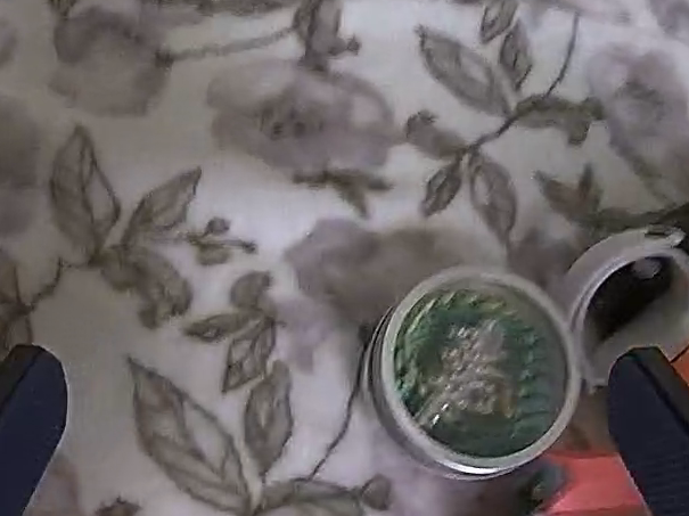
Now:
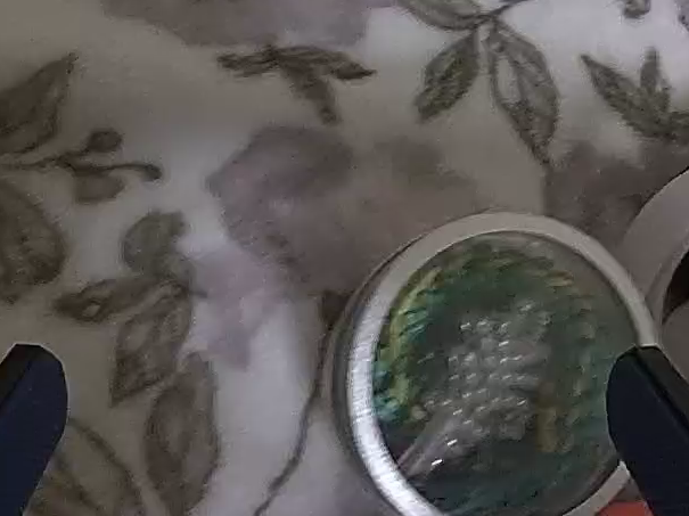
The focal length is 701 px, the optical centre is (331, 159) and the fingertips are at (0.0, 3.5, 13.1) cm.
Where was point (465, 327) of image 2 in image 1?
[450, 335]
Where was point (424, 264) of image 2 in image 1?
[422, 298]
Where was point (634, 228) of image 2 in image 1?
[564, 280]
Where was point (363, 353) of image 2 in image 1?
[388, 355]
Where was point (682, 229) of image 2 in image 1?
[591, 278]
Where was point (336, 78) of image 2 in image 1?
[368, 189]
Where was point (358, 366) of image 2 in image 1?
[385, 363]
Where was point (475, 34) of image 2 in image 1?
[460, 160]
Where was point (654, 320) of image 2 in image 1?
[576, 339]
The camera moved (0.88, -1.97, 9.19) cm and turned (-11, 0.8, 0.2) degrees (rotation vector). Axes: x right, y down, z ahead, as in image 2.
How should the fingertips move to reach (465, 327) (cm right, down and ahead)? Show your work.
Match in image 1: (450, 335)
Lens distortion: small
With the camera's turn undone = (450, 335) rotated by (11, -0.8, -0.2) degrees = (437, 196)
Parallax in y = 196 - 327 = -131 px
Pixels from centre = 196 - 159 = 37 px
Depth = (focal length · move down - pixels from centre · move ahead) / parallax = (701 · (-1.97) - 37 · 9.19) / (-131) = (-1380.97 - 340.03) / (-131) = -1721 / (-131) = 13.1 cm
Right of the camera = (x - centre x) · depth / focal length = (465 - 331) · 13.1 / 701 = 2.5 cm
Down from the camera = (y - centre y) · depth / focal length = (327 - 159) · 13.1 / 701 = 3.1 cm
Offset = (right, down, depth) - fingertips = (2.5, 3.1, 13.1) - (0.0, 3.5, 13.1) = (2.5, -0.4, 0.0) cm
If I closed now, would that point be between the fingertips? maybe
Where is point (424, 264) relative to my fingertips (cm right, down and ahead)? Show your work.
Match in image 1: (422, 298)
Lens distortion: small
With the camera's turn undone = (422, 298) rotated by (11, -0.8, -0.2) degrees = (411, 161)
Parallax in y = 161 - 264 = -103 px
Pixels from centre = 161 - 159 = 2 px
Depth = (focal length · move down - pixels from centre · move ahead) / parallax = (701 · (-1.97) - 2 · 9.19) / (-103) = (-1380.97 - 18.38) / (-103) = -1399.35 / (-103) = 13.6 cm
Right of the camera = (x - centre x) · depth / focal length = (424 - 331) · 13.6 / 701 = 1.8 cm
Down from the camera = (y - centre y) · depth / focal length = (264 - 159) · 13.6 / 701 = 2.0 cm
Offset = (right, down, depth) - fingertips = (1.8, 2.0, 13.6) - (0.0, 3.5, 13.1) = (1.8, -1.5, 0.5) cm
If I closed now, would that point be between the fingertips? maybe
